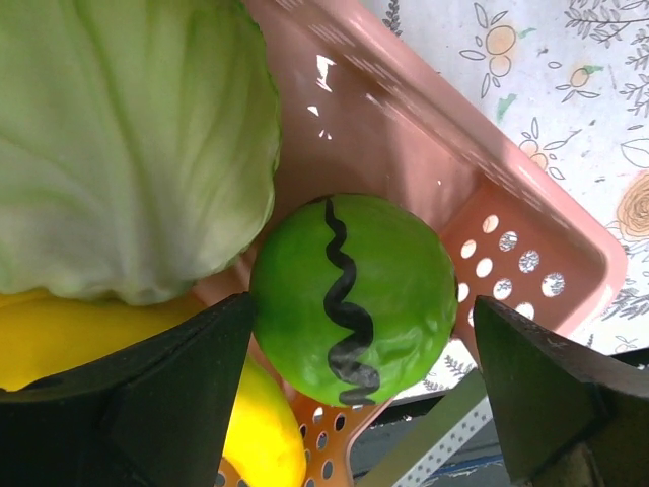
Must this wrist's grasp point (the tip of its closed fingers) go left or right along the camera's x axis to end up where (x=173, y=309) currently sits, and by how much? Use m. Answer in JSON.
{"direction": "left", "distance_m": 0.058}

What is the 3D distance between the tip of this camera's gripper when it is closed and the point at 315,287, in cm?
2.1

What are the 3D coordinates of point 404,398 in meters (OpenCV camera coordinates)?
(0.050, 0.096, 0.267)

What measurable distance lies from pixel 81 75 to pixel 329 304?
0.08 m

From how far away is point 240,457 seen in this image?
0.524 ft

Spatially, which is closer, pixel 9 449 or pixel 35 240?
pixel 9 449

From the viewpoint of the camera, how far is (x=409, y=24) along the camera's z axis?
16.8 cm

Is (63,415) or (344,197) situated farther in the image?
(344,197)

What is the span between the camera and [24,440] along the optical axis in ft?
0.18

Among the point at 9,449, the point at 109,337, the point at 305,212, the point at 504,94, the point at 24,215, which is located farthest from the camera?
the point at 504,94

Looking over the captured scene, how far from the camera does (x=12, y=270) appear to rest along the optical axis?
0.11 meters

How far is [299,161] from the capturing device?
0.19 metres

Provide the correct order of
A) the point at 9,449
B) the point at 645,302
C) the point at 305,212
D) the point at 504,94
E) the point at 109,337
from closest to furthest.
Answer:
the point at 9,449, the point at 109,337, the point at 305,212, the point at 504,94, the point at 645,302

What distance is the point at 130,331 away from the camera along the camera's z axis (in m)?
0.13

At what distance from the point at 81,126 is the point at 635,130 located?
227 millimetres

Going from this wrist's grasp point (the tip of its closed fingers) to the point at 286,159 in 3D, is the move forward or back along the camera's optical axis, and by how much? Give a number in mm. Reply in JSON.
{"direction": "forward", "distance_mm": 37}

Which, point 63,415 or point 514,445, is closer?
point 63,415

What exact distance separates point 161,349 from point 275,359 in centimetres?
5.9

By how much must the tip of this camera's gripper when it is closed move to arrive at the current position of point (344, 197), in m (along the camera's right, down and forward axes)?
(-0.005, -0.037, 0.006)

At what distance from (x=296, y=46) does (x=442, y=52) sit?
0.194 feet

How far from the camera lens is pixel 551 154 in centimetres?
19.8

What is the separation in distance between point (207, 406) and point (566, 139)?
7.44 inches

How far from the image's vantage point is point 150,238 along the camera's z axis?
0.11 metres

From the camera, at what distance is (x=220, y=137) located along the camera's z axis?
0.11 meters

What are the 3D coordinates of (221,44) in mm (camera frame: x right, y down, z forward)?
(-24, -47, 105)

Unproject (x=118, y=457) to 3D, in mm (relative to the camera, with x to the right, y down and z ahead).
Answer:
(-33, 34, 73)

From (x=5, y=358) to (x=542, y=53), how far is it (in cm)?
21.3
